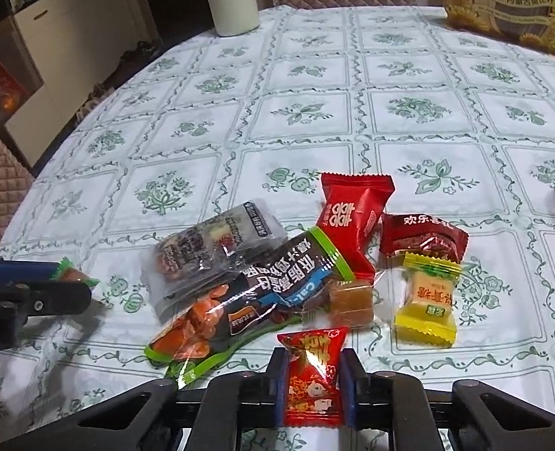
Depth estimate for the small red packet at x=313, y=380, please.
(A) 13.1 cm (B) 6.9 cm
(A)
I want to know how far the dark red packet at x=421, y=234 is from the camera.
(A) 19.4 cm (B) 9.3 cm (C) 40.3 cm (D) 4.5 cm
(A)
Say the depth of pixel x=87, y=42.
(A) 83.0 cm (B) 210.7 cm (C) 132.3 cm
(B)
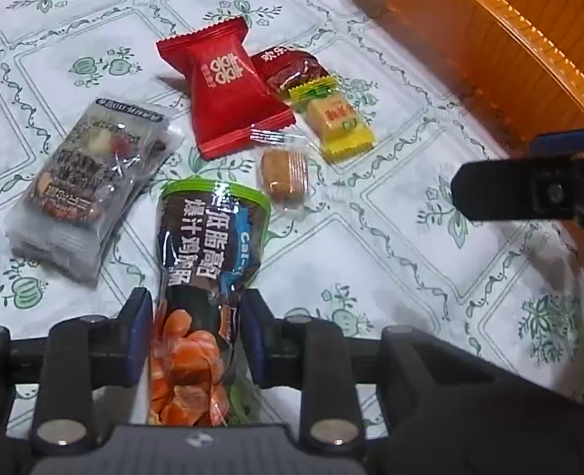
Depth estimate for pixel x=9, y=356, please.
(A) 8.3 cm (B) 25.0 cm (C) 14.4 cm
(A)
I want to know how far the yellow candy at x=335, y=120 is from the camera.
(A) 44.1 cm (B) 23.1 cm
(B)
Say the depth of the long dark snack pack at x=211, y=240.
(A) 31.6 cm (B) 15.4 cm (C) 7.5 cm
(B)
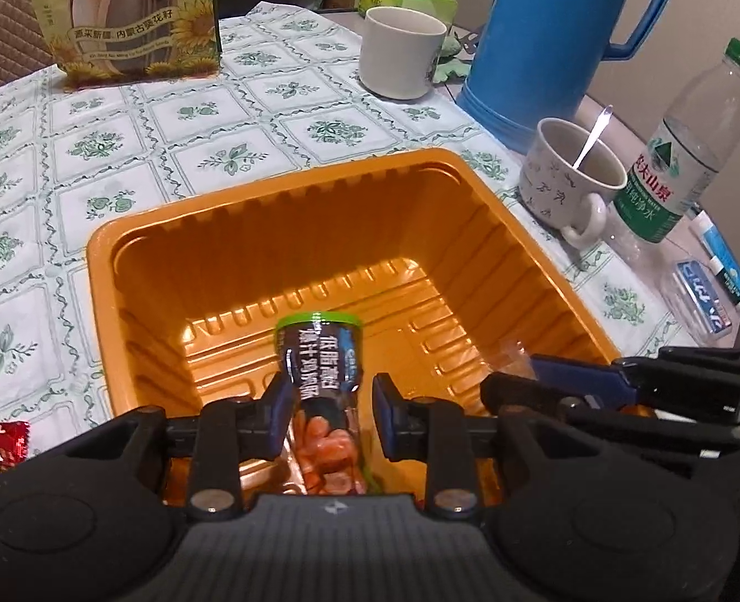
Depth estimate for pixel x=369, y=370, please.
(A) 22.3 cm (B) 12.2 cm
(A)
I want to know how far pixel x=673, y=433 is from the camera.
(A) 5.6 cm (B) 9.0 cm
(B)
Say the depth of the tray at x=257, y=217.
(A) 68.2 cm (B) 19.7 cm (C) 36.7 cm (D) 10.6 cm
(B)
